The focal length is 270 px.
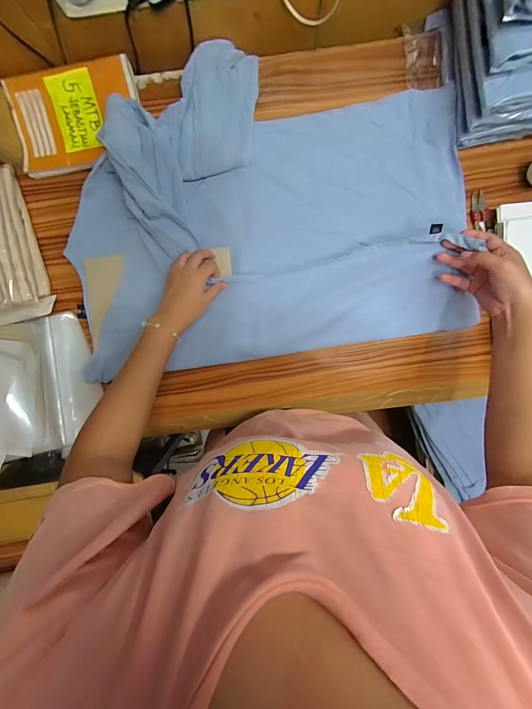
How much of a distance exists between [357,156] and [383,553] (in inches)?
21.37

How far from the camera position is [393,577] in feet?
0.556

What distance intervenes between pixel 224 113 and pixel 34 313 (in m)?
0.451

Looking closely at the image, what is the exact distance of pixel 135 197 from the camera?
0.437m

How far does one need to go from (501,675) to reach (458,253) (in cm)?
44.3

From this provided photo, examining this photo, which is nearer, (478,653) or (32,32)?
(478,653)

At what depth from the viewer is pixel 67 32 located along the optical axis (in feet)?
1.292

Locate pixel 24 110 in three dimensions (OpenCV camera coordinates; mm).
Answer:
(-391, -394, 442)

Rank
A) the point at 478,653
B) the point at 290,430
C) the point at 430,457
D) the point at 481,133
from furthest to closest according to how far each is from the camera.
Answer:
the point at 430,457, the point at 481,133, the point at 290,430, the point at 478,653

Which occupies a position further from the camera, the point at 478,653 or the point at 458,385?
the point at 458,385

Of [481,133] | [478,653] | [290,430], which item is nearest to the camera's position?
[478,653]

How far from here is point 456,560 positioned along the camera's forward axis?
0.588 feet

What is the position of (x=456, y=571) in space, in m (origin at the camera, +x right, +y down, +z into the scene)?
(0.120, 0.138, 0.173)

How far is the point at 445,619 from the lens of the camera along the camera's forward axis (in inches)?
6.02

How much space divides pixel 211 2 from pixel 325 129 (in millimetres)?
227

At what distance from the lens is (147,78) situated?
0.451 m

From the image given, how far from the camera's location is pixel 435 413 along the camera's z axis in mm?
893

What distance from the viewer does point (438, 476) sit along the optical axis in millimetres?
907

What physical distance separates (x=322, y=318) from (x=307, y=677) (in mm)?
427

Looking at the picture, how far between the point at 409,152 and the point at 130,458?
625mm

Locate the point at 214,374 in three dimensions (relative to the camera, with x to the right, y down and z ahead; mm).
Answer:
(-96, 38, 510)

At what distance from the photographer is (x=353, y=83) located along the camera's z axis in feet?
1.498

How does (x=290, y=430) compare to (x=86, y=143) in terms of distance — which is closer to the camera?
(x=290, y=430)
